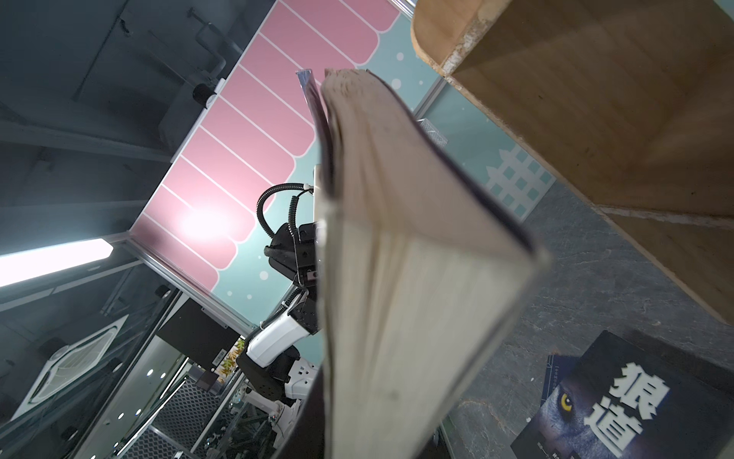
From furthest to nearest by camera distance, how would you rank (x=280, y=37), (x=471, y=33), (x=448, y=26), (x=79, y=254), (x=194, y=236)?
(x=194, y=236) → (x=280, y=37) → (x=79, y=254) → (x=448, y=26) → (x=471, y=33)

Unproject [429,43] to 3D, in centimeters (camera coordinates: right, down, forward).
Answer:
(6.8, -16.3, 25.2)

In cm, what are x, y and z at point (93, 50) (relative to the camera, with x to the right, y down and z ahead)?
(-228.6, -135.6, 218.3)

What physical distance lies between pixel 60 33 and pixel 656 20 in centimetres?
331.4

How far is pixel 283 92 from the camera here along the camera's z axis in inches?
30.43

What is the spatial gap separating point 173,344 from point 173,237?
0.354m

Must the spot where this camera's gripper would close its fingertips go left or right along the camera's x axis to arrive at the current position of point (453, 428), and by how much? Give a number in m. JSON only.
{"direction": "right", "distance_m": 0.024}

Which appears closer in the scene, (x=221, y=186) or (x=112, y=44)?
(x=221, y=186)

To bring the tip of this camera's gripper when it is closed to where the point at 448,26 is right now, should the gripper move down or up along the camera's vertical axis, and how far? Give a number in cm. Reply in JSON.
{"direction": "up", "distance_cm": 22.7}

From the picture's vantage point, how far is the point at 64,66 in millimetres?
2077

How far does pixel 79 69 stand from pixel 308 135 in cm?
279.4

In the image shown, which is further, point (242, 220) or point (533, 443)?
point (242, 220)

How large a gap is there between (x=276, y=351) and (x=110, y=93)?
3292mm

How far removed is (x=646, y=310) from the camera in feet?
1.196

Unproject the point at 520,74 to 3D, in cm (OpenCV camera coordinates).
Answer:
(15.9, -13.5, 25.4)

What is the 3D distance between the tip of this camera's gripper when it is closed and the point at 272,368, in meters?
0.546

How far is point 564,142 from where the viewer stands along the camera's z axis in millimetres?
262

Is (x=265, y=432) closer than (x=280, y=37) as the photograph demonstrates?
Yes

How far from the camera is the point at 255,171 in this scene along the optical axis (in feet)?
2.606

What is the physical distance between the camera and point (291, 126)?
0.781m

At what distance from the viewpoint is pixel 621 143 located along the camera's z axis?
26.1 centimetres

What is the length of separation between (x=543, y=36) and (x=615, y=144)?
0.126 meters

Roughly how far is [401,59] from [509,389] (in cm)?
80.0

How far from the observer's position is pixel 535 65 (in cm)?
25.3

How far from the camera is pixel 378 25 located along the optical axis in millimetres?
747

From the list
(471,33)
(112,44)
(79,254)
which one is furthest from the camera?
(112,44)

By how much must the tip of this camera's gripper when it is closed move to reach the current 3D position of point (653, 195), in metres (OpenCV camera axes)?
(0.260, -0.071, 0.131)
